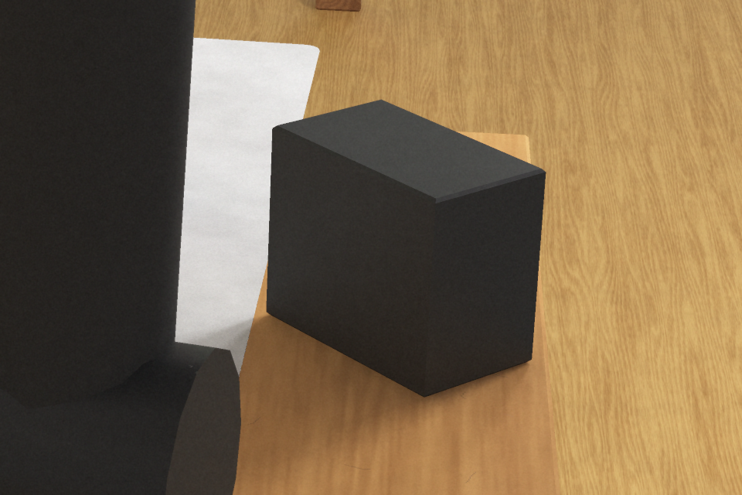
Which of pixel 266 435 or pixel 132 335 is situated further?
pixel 266 435

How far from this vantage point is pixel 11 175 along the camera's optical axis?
2.364ft

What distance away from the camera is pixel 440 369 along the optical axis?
3.763 feet

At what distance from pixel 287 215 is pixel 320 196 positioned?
0.03 m

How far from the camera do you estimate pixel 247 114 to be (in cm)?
145.6

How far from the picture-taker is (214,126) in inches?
56.53

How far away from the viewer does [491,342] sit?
3.815 feet

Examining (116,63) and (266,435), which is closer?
(116,63)

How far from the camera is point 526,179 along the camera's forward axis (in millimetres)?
1144

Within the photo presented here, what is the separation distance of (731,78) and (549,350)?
115.2 cm

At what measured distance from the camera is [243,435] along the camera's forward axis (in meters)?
1.11

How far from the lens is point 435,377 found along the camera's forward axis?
1147 millimetres

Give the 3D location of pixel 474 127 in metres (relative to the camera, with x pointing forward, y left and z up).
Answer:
(4.205, -0.159, 0.185)

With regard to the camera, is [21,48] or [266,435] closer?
[21,48]

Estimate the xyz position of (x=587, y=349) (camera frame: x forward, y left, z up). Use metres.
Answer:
(3.469, -0.274, -0.129)

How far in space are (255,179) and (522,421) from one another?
0.29m

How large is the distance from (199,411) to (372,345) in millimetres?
424

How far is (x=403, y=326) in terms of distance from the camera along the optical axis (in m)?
1.15

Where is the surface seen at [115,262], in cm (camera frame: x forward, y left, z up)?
(72.5, 6.8, -0.4)

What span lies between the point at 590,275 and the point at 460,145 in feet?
8.31

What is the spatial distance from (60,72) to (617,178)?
10.999 feet
